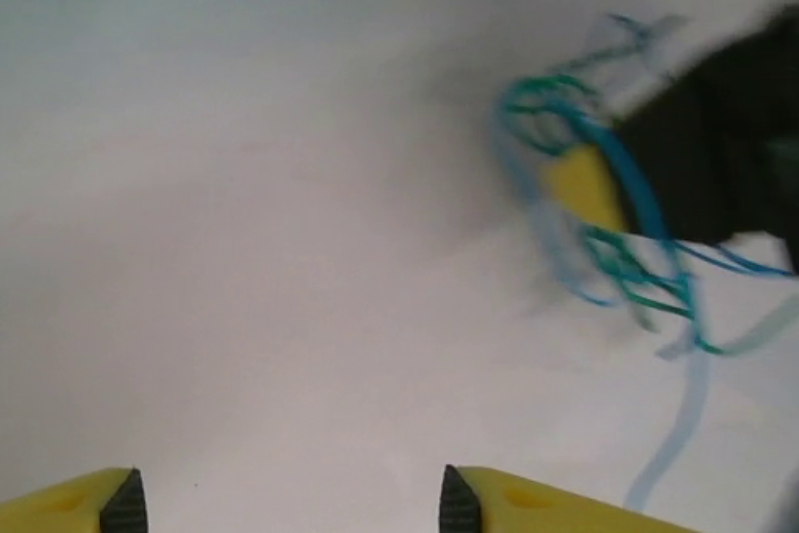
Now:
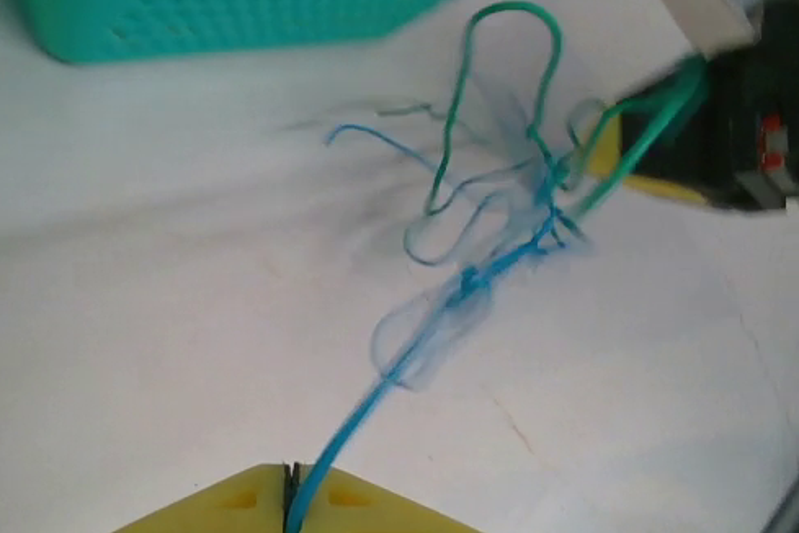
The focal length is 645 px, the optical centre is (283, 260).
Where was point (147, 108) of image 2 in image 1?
[169, 18]
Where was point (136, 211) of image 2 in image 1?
[168, 126]
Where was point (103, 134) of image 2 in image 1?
[126, 48]
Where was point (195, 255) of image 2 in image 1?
[233, 169]
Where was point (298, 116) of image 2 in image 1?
[326, 19]
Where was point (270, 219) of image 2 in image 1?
[306, 128]
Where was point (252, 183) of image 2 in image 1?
[285, 91]
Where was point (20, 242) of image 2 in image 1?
[53, 165]
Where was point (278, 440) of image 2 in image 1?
[334, 351]
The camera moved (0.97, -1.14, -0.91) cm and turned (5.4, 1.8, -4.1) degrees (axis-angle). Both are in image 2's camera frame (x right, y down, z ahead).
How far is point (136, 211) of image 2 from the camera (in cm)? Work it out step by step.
Match in image 1: (168, 126)
Lens distortion: small
With the camera's turn undone = (168, 126) rotated by (-5.4, -1.8, 4.1) degrees = (157, 179)
Shift in y = 179 - 211 = -32 px
Pixels from centre = 179 - 260 = -81 px
Depth = (focal length * move down - pixels from centre * move ahead) / shift = (645 * (-1.14) - (-81) * (-0.91)) / (-32) = (-735.3 - 73.71) / (-32) = -809.01 / (-32) = 25.3 cm
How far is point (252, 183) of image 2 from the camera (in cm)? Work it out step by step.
Match in image 1: (285, 91)
Lens distortion: small
With the camera's turn undone = (285, 91) rotated by (-5.4, -1.8, 4.1) degrees = (275, 154)
Shift in y = 154 - 183 = -29 px
Pixels from centre = 154 - 260 = -106 px
Depth = (focal length * move down - pixels from centre * move ahead) / shift = (645 * (-1.14) - (-106) * (-0.91)) / (-29) = (-735.3 - 96.46) / (-29) = -831.76 / (-29) = 28.7 cm
